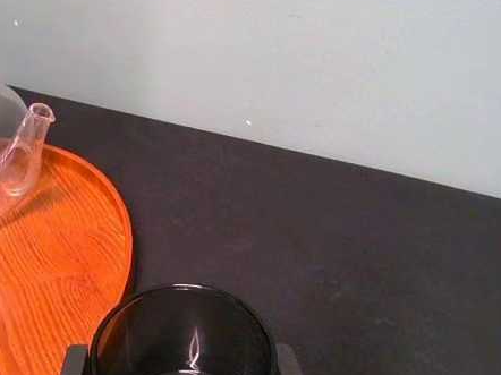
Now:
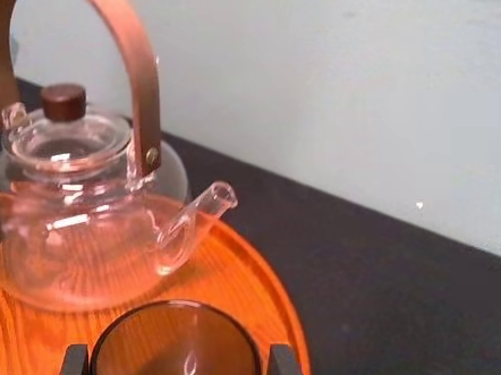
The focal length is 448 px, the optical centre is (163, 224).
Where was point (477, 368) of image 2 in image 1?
[275, 233]
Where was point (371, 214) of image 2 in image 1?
[211, 136]
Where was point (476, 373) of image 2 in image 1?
[274, 236]
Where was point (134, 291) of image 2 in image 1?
out of view
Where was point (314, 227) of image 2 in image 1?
[161, 151]
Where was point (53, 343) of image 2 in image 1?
out of view
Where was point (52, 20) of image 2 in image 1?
out of view
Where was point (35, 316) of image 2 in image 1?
out of view
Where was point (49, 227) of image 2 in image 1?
out of view
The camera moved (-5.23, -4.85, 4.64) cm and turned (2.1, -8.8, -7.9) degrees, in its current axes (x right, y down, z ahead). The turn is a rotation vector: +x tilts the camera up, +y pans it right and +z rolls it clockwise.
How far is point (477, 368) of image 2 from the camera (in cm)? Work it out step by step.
In image 1: (275, 233)
Lens distortion: small
Without the rotation = (275, 233) rotated by (-2.1, 8.8, 7.9) degrees = (348, 271)
Parallax in x = 348 - 477 = -129 px
Pixels from centre = 348 - 163 = 185 px
Depth = (focal length × move right - pixels from centre × move ahead) / parallax = (448 × (-5.23) - 185 × 4.64) / (-129) = (-2343.04 - 858.4) / (-129) = -3201.44 / (-129) = 24.8 cm
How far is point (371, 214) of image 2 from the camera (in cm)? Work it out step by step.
In image 1: (211, 136)
Lens distortion: small
Without the rotation = (211, 136) rotated by (-2.1, 8.8, 7.9) degrees = (293, 163)
Parallax in x = 293 - 371 = -78 px
Pixels from centre = 293 - 163 = 130 px
Depth = (focal length × move right - pixels from centre × move ahead) / parallax = (448 × (-5.23) - 130 × 4.64) / (-78) = (-2343.04 - 603.2) / (-78) = -2946.24 / (-78) = 37.8 cm
